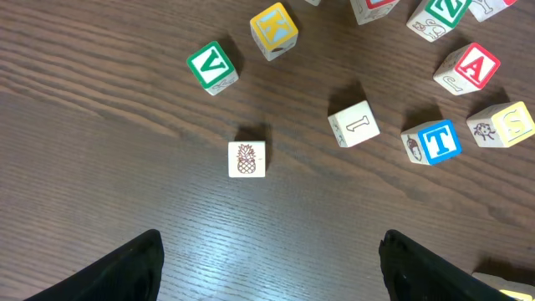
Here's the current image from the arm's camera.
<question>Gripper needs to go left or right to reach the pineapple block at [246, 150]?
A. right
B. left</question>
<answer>B. left</answer>
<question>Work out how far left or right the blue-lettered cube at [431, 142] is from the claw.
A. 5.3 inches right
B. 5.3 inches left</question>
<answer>A. 5.3 inches right</answer>
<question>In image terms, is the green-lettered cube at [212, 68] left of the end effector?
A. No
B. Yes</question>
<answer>B. Yes</answer>
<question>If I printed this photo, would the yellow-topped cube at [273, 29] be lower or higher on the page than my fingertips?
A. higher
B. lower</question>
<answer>A. higher</answer>
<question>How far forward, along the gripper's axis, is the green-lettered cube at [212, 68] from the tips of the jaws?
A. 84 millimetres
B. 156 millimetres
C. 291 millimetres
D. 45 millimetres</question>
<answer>B. 156 millimetres</answer>
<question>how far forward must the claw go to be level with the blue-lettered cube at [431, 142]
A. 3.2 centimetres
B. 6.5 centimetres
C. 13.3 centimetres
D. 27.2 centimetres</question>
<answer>C. 13.3 centimetres</answer>
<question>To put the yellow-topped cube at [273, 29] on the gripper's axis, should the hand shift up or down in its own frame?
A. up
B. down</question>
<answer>A. up</answer>
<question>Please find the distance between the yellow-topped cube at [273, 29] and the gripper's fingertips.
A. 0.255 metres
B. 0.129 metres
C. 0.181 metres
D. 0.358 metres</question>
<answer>C. 0.181 metres</answer>
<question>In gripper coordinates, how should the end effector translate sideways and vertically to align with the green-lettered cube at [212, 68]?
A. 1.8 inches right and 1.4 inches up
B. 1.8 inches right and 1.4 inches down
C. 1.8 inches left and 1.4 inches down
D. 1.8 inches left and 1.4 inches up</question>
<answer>D. 1.8 inches left and 1.4 inches up</answer>
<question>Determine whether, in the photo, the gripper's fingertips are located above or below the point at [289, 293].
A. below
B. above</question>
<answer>B. above</answer>
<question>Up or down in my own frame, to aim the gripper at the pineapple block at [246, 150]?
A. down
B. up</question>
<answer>A. down</answer>
